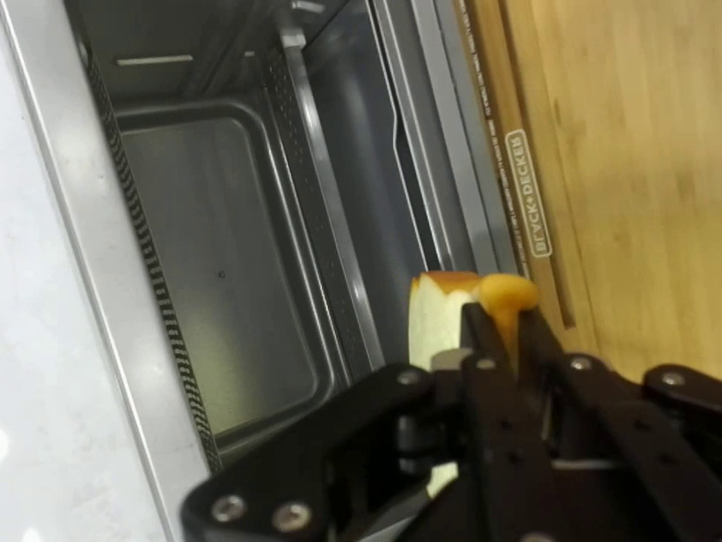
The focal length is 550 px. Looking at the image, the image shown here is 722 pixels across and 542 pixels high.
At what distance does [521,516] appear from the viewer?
7.2 cm

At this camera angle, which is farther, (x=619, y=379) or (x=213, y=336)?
(x=213, y=336)

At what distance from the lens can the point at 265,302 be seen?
49.0 cm

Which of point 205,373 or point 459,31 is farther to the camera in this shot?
point 205,373

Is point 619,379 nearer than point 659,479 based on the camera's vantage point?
No

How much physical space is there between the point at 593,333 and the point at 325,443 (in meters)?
0.275

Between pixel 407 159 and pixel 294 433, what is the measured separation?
209 mm

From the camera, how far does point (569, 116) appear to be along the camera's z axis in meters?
0.303

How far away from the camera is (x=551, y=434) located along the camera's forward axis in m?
0.130

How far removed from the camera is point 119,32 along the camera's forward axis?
31.4 centimetres

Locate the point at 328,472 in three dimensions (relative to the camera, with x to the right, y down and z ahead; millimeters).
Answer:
(-5, 34, 94)

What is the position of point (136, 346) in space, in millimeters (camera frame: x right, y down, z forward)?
(-97, 33, 250)

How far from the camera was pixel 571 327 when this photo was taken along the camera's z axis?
1.127 ft

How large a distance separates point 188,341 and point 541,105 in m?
0.332

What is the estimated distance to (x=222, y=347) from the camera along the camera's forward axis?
48.0 centimetres

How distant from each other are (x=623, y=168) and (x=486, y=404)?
229 millimetres

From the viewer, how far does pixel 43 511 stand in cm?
47.3
